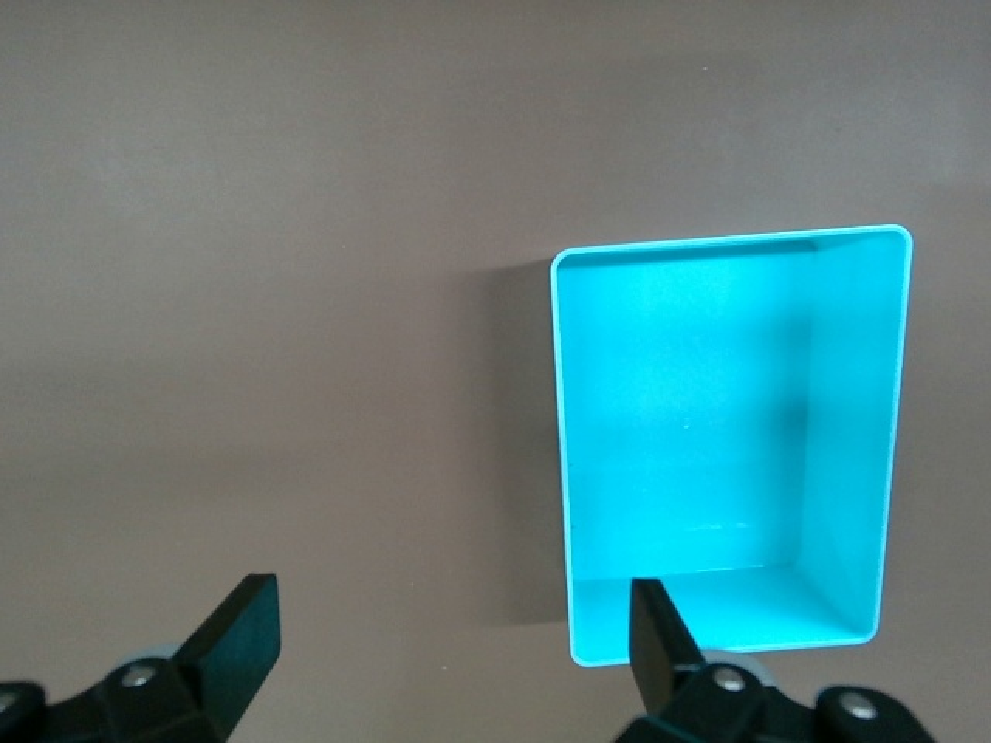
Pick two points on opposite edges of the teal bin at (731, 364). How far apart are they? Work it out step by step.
True size ≈ 25.3 cm
Edges: (561, 454), (894, 437)
Size in pixels = √((894 - 561)² + (454 - 437)²) = 333 px
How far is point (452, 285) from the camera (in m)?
0.492
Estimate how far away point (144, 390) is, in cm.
50.5
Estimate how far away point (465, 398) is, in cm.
51.3
